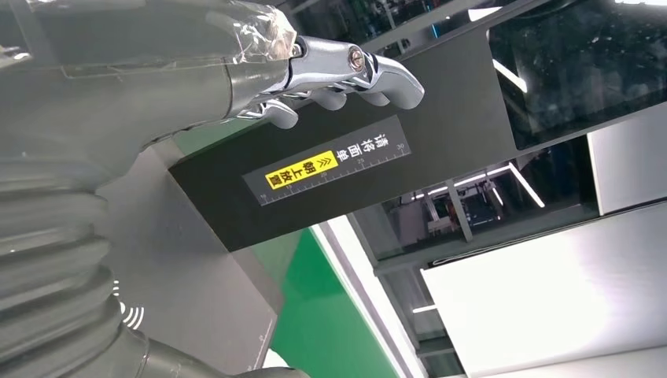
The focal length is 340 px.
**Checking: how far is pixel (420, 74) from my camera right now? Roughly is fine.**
13 in

